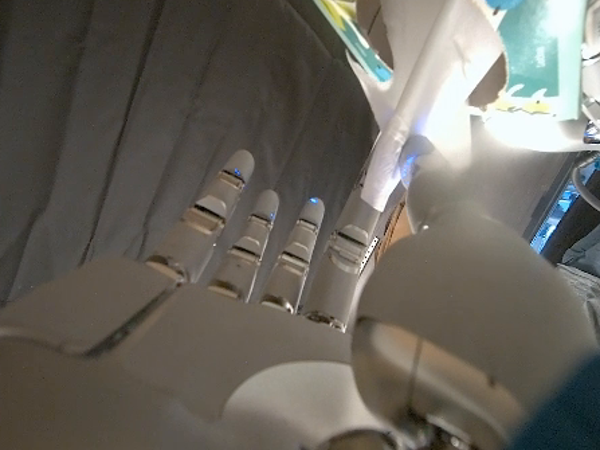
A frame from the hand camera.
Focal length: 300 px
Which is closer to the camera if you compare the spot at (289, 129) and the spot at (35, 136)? The spot at (35, 136)
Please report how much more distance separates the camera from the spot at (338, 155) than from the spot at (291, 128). 14.4 centimeters
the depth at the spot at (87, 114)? 56.2 centimeters
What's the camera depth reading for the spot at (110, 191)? 62.9 centimeters
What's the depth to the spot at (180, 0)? 57.7 centimeters
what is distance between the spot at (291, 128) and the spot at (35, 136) 52.1 centimeters
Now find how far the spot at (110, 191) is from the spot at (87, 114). 13.6 centimeters
